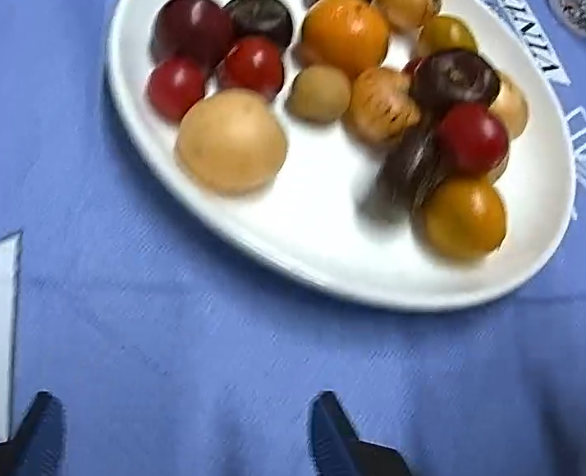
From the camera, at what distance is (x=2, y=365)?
0.170 m

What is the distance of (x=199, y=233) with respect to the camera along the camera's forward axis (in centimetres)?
21.4

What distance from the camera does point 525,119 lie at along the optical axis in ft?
0.847

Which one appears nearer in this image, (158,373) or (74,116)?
(158,373)

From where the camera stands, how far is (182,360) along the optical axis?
19.1 centimetres

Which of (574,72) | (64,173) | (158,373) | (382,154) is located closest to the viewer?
(158,373)

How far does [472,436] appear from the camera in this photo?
21.1cm

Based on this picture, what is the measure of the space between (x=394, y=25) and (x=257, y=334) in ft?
0.682

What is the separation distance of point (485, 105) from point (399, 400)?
0.137 metres

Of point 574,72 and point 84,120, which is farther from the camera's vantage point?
point 574,72

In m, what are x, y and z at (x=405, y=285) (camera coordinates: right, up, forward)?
(0.049, -0.020, 0.214)

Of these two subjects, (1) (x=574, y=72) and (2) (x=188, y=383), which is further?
(1) (x=574, y=72)

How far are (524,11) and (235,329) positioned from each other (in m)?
0.377

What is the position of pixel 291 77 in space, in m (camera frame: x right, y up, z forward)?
(0.002, 0.084, 0.258)

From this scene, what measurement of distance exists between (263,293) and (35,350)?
0.317ft

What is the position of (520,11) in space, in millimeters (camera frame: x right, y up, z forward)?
(207, 195, 379)

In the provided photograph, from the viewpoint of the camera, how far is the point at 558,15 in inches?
15.63

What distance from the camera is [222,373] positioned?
0.193 metres

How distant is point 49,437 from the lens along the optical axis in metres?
0.097

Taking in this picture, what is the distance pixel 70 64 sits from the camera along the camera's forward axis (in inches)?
9.30

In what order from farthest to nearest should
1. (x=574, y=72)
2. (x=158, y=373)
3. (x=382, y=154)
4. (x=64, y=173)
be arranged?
(x=574, y=72), (x=382, y=154), (x=64, y=173), (x=158, y=373)

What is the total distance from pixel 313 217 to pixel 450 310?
0.263 feet

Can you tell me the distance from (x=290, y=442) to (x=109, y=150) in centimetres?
15.2
